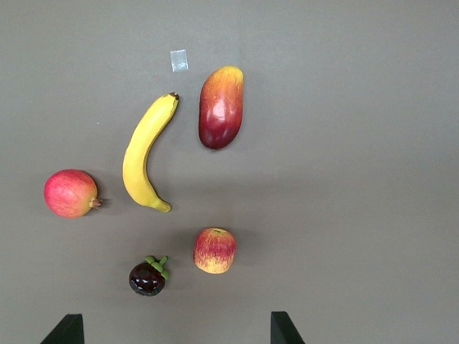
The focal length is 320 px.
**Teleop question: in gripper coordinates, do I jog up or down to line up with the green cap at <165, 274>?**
Move down.

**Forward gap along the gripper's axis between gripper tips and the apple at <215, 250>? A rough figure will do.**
The apple at <215, 250>: 0.33 meters.

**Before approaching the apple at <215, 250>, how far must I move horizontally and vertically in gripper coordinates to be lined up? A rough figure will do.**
It's 0.03 meters to the right and 0.05 meters down.

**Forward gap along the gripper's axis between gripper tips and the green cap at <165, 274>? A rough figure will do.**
The green cap at <165, 274>: 0.38 meters.

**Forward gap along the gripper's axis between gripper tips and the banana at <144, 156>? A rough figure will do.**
The banana at <144, 156>: 0.34 meters.

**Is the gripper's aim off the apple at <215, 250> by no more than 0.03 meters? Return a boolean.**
False

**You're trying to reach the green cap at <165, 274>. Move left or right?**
Left, that's it.

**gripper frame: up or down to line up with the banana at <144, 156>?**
Shift up.

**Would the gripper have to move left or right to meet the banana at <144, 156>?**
That's left.

